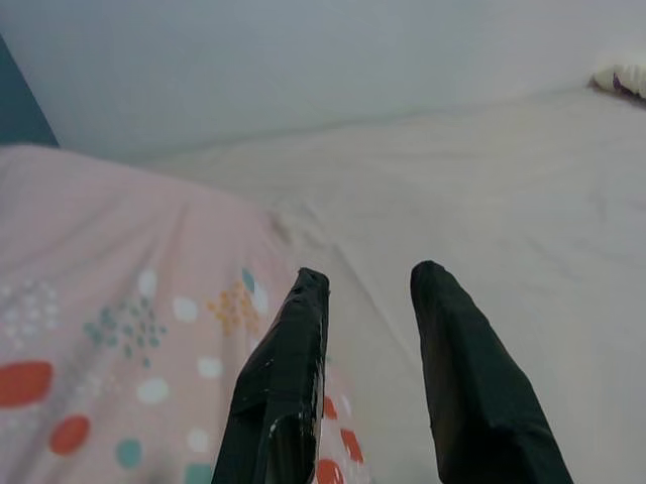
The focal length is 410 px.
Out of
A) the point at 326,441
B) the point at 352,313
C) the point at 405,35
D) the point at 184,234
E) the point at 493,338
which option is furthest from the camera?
the point at 405,35

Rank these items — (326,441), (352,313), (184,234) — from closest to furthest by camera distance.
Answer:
1. (326,441)
2. (184,234)
3. (352,313)

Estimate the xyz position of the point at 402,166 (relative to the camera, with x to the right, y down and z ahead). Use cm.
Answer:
(14.2, -14.5, 79.5)

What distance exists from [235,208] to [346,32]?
512mm

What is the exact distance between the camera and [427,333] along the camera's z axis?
0.282 feet

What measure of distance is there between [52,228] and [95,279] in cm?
7.3

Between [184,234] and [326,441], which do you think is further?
[184,234]

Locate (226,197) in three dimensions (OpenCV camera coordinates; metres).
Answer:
(-0.127, -0.056, 0.511)

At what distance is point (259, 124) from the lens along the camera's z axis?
852 mm

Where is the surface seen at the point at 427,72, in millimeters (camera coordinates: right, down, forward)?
(215, -370, 890)

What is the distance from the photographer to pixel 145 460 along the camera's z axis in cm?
21.9

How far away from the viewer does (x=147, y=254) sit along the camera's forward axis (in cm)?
34.0

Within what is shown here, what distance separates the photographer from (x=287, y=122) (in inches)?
34.01

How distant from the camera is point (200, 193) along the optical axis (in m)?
0.471

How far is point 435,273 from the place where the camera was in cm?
9.8

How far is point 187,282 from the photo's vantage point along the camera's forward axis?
0.337m

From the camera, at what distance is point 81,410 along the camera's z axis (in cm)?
22.3

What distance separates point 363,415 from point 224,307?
0.187 meters

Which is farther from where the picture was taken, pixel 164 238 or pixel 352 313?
pixel 352 313

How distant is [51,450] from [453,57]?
946 mm

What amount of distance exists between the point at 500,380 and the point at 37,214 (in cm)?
38.6

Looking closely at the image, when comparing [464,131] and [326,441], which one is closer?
[326,441]

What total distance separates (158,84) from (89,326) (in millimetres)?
658
